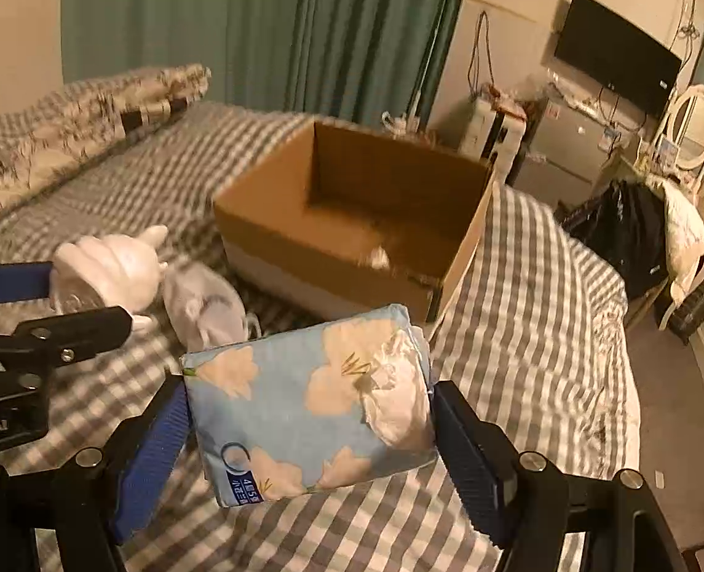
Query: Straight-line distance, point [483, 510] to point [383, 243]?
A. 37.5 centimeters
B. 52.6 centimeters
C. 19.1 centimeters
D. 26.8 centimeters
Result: A
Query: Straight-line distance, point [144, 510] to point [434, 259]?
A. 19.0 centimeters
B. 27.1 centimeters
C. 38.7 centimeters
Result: C
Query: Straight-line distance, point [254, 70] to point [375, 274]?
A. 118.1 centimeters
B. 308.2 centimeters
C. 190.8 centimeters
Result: C
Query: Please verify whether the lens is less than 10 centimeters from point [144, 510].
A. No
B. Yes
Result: B
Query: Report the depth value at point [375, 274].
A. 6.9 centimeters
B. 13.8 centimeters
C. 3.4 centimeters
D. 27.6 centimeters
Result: D
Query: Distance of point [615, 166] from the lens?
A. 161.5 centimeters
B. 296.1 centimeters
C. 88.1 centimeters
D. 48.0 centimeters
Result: A
